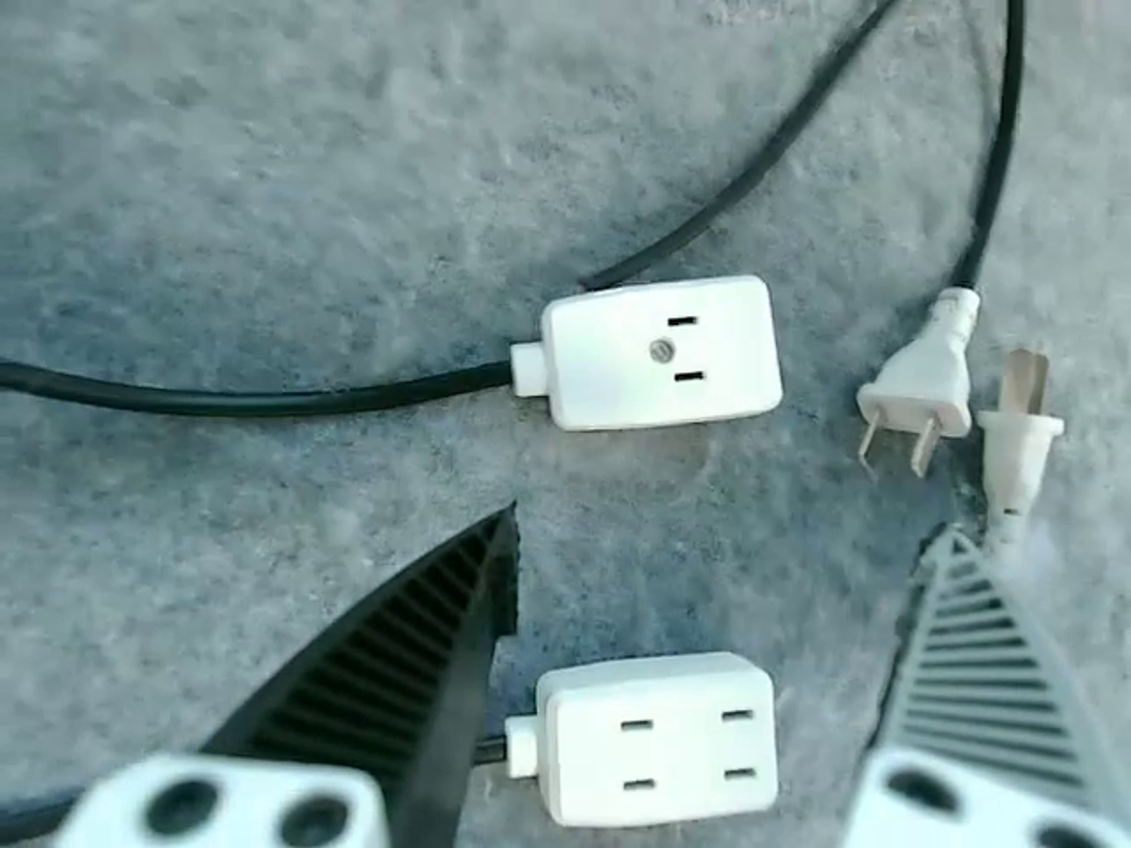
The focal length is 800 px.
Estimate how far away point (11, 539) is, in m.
0.197
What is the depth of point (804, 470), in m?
0.199
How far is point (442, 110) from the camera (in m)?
0.222
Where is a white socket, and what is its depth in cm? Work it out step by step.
Pixel: (645, 741)
Edge pixels: (507, 752), (775, 732)
Apparent span = √((775 - 507)² + (752 - 732)²) = 269 px
True span ≈ 5.6 cm
Distance from the camera = focal length · true span / apparent span = 800 · 5.6 / 269 = 16.7 cm
